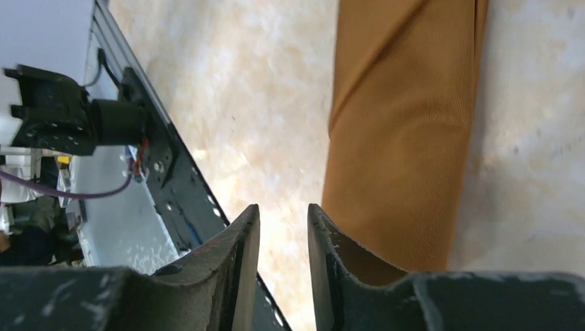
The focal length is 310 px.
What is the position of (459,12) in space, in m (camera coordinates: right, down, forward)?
(0.083, -0.077, 0.152)

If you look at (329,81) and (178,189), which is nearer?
(329,81)

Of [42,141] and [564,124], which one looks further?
[42,141]

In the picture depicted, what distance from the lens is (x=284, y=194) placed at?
0.261m

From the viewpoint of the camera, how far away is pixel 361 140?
0.184 m

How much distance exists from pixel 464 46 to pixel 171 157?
1.093 ft

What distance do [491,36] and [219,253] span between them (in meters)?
0.161

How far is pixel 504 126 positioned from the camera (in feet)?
0.488

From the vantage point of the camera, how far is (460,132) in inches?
5.98

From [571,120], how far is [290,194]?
0.180 metres

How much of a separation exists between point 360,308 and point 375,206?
0.134 m

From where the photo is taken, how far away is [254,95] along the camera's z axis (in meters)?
0.276

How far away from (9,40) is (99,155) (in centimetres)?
23.6

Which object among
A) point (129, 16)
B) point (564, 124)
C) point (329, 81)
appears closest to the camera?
point (564, 124)

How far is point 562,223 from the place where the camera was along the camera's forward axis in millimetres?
137

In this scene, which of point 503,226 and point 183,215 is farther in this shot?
point 183,215

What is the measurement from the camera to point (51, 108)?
324 millimetres

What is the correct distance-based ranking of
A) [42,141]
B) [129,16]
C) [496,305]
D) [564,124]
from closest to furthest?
[496,305] < [564,124] < [42,141] < [129,16]

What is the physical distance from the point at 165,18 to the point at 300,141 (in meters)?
0.272

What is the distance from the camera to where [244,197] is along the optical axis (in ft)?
0.980

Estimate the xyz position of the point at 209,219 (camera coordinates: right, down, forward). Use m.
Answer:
(-0.093, 0.061, 0.344)

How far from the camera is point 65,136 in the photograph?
0.335m

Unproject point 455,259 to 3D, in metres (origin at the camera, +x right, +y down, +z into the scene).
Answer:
(0.091, 0.052, 0.169)
